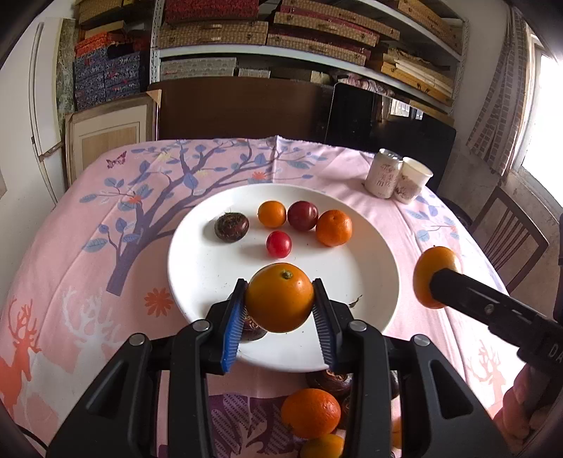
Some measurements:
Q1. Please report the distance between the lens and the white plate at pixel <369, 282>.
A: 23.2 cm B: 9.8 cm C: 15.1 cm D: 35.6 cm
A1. A

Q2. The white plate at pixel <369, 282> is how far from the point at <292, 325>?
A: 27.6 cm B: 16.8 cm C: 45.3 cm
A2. B

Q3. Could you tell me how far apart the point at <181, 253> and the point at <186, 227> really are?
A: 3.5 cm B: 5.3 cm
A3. A

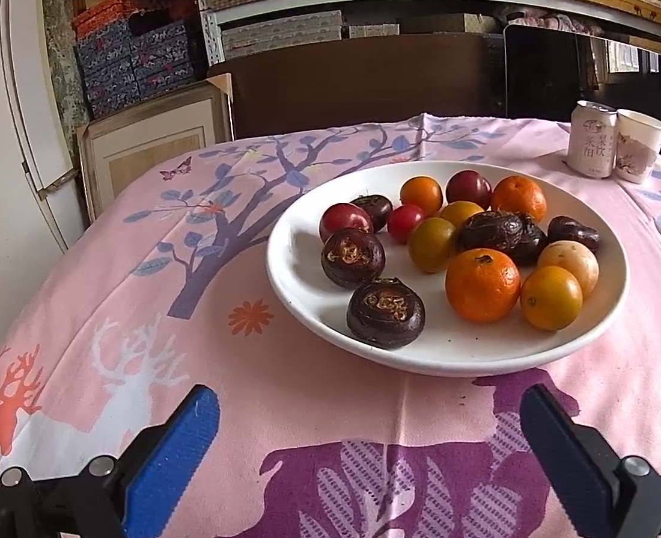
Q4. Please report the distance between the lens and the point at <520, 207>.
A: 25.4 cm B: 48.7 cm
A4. A

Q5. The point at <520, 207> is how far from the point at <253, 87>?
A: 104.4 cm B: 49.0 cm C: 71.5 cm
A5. A

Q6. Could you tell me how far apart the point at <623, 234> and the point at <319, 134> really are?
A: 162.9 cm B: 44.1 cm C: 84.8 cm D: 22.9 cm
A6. B

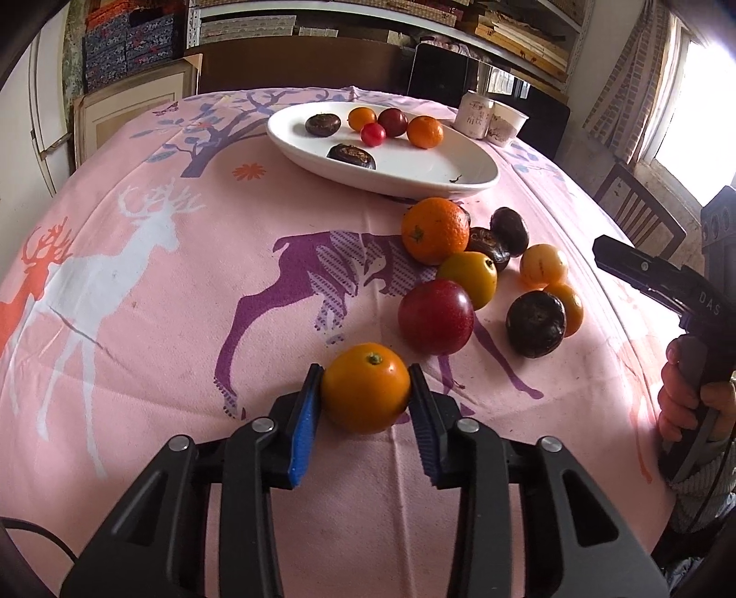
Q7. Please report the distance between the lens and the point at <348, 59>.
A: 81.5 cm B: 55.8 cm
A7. A

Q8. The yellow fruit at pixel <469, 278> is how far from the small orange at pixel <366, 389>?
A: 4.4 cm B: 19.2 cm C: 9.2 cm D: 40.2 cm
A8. C

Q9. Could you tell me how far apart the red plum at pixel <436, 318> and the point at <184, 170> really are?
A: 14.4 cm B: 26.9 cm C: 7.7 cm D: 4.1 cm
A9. B

